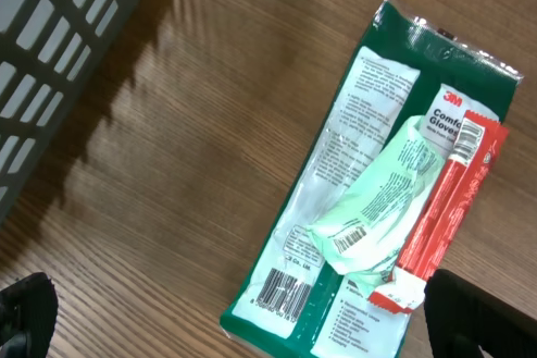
Operator: In its own camera frame, must the tool tip rise or drop to point straight at the green pack @ (301,315)?
Robot: Down.
Operator: In the left-right direction, how far is the green pack @ (301,315) from the fingers?
Robot: 46 mm to the right.
Operator: Looking down the gripper's axis, how far ahead of the tips is the green pack @ (301,315)?
Robot: 122 mm.
